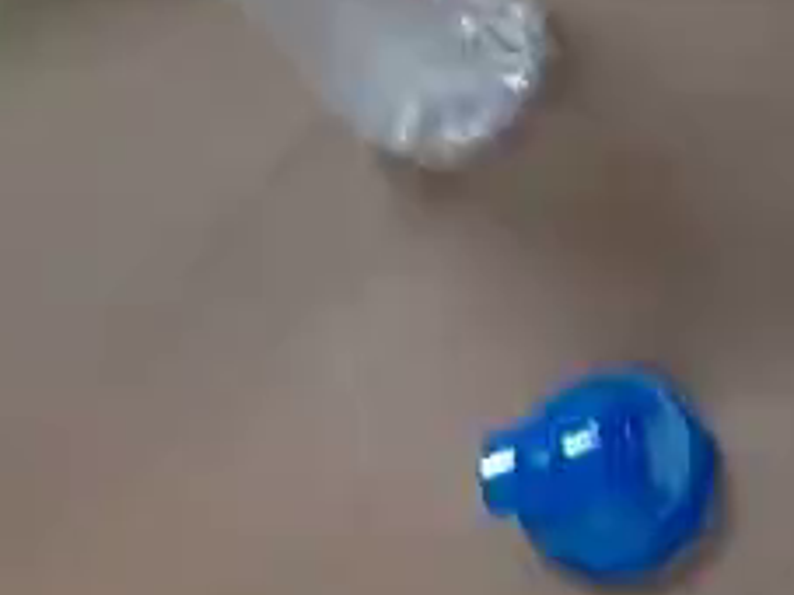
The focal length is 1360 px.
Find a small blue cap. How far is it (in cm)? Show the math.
Location: (606, 477)
Opposite edges: (528, 532), (702, 421)
Span in the image = √((702 − 528)² + (532 − 421)²) = 206 px
True span ≈ 6.2 cm
Distance from the camera = focal length × true span ÷ span in the image = 1360 × 6.2 ÷ 206 = 40.9 cm
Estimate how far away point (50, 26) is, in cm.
70.3
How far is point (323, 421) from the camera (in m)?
0.49
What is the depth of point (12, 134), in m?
0.67
